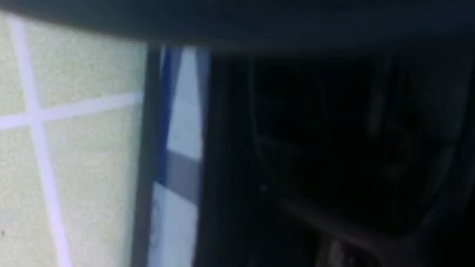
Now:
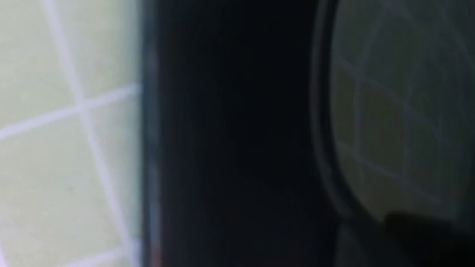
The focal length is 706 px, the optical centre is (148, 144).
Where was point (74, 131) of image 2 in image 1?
[20, 150]
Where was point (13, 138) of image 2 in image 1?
out of view
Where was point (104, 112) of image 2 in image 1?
[68, 129]
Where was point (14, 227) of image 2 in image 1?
out of view
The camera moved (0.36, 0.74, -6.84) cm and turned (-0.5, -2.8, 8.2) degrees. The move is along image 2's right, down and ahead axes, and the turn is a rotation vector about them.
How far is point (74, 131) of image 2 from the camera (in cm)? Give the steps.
Match in image 1: (20, 150)
Lens distortion: small
With the camera's turn undone = (20, 150) rotated by (0.5, 2.8, -8.2) degrees = (57, 159)
Disparity in y = 159 − 131 = 28 px
Pixels from centre = 159 − 144 = 15 px
Depth = (focal length × move down − pixels from centre × move ahead) / disparity = (706 × 0.74 − 15 × (-6.84)) / 28 = (522.44 − (-102.6)) / 28 = 625.04 / 28 = 22.3 cm
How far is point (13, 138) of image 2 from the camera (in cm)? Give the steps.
Match in image 1: out of view, so can't triangulate
Depth by eye ≈ 21.7 cm
